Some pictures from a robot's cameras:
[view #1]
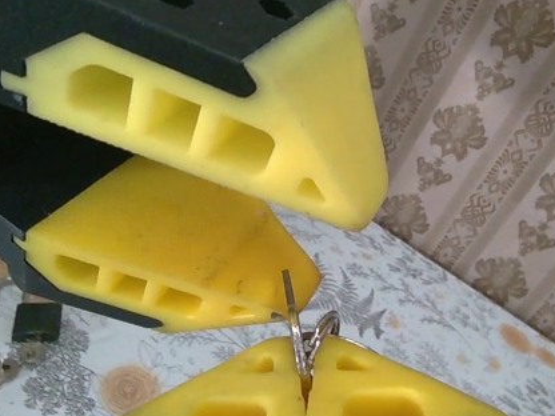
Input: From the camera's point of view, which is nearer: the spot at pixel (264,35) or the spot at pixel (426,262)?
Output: The spot at pixel (264,35)
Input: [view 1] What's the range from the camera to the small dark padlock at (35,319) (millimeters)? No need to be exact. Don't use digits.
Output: Three hundred ninety-two millimetres
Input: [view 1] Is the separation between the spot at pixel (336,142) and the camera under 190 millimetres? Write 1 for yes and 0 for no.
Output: 1
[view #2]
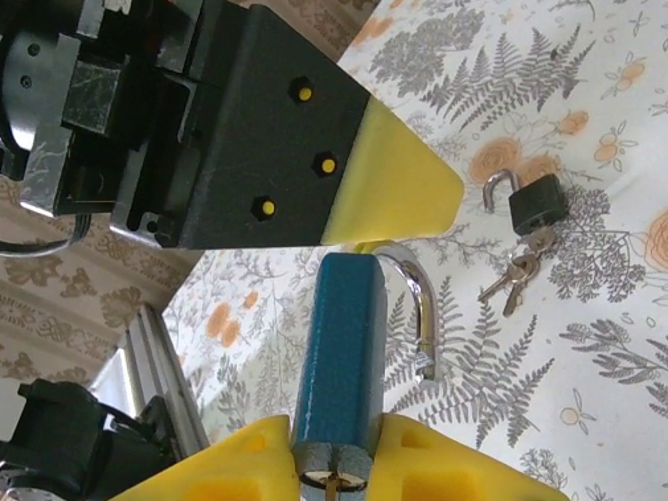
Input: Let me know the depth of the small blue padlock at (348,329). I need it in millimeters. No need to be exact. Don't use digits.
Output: Eighty-four millimetres
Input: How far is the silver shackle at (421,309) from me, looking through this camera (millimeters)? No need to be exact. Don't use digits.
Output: One hundred thirty-seven millimetres
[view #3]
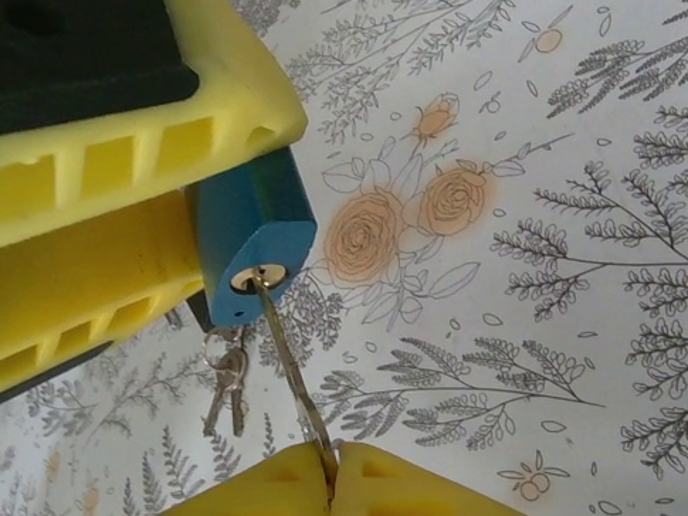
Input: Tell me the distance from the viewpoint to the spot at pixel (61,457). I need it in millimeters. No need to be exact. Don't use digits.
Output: Three hundred twenty-eight millimetres
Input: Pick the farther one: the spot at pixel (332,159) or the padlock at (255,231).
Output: The spot at pixel (332,159)
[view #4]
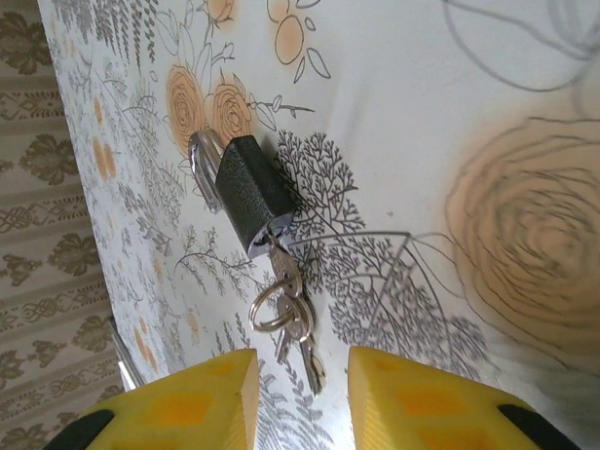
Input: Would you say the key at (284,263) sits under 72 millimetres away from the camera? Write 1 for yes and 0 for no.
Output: 0
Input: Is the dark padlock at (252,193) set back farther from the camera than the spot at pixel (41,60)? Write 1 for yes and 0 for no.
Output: 0
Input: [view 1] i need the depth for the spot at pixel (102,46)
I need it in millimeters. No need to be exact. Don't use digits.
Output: Seventy-one millimetres
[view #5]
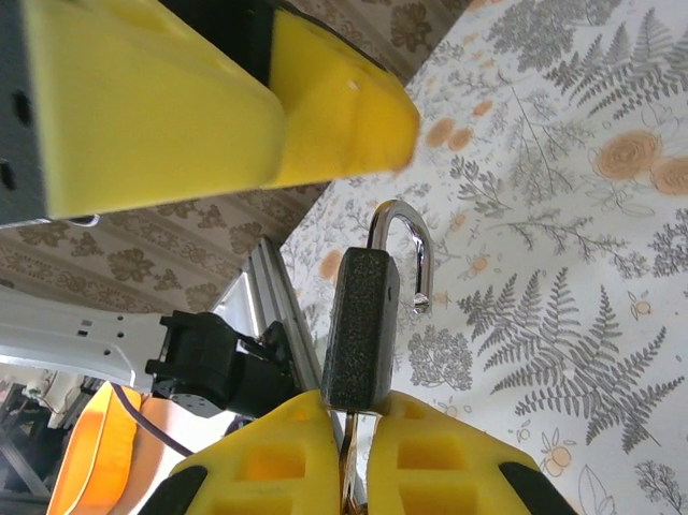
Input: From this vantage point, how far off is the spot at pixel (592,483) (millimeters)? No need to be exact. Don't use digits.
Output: Two hundred twenty-six millimetres
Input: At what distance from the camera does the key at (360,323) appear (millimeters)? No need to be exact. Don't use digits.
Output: Seventy-two millimetres
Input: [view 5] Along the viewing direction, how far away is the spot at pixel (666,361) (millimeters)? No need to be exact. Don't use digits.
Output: Two hundred twenty-five millimetres
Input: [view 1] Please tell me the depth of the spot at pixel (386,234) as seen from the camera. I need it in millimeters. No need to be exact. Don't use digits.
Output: Six hundred seventy-eight millimetres
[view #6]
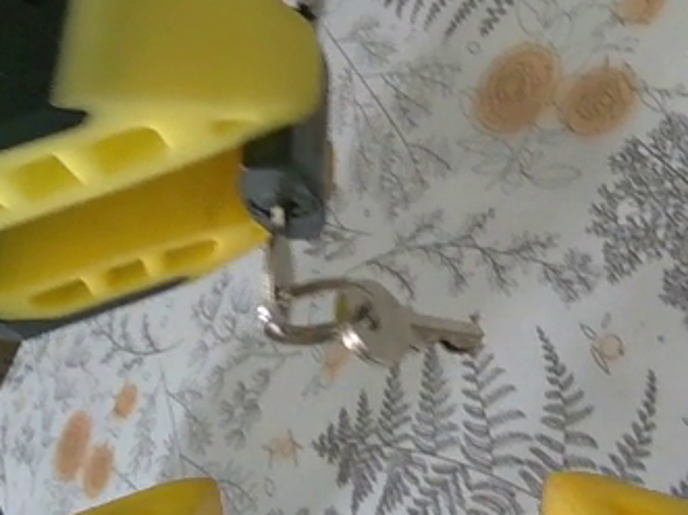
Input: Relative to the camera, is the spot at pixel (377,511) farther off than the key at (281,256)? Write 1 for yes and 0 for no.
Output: 1
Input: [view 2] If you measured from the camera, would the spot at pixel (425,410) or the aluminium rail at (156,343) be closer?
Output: The spot at pixel (425,410)
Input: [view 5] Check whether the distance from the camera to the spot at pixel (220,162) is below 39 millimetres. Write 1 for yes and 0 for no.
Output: 0
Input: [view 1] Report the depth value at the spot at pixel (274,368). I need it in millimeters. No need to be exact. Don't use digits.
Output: Eighty-three millimetres
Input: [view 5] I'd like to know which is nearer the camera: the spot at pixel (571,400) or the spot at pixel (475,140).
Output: The spot at pixel (571,400)
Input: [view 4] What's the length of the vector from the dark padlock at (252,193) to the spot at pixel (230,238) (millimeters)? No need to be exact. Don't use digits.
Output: Fifty-four millimetres
